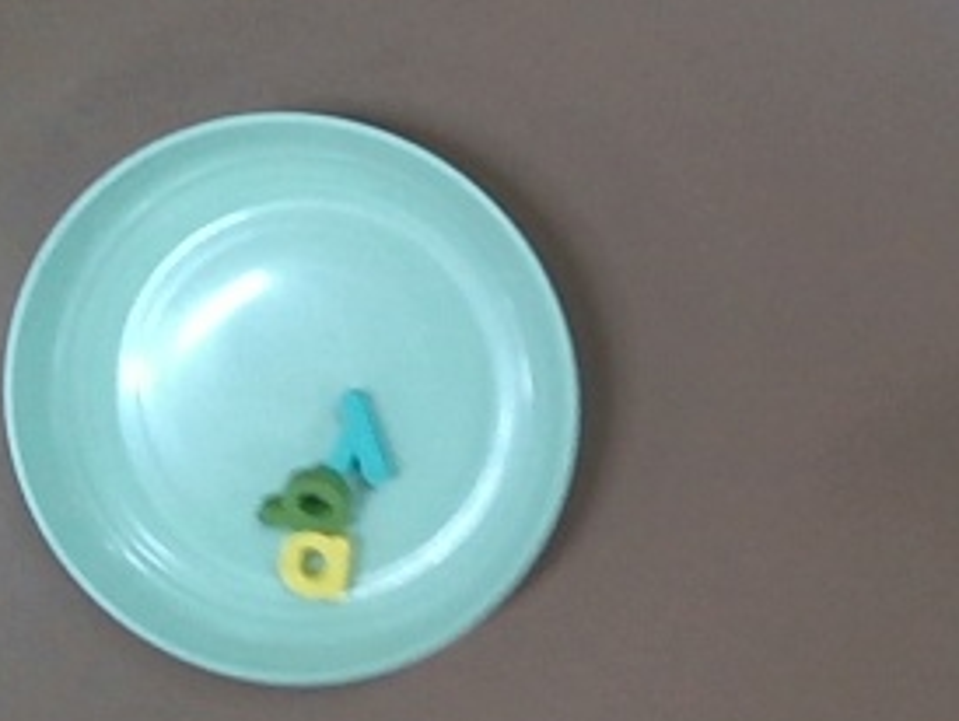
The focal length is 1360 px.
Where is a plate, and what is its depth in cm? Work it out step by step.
Pixel: (264, 267)
Endpoints: (5, 399), (575, 399)
Span in the image = 575 - 5 = 570 px
Physical span: about 19.7 cm
Depth = focal length * physical span / span in the image = 1360 * 19.7 / 570 = 47.0 cm
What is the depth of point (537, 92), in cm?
46.9
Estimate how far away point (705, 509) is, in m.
0.488
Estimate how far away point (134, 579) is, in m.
0.485
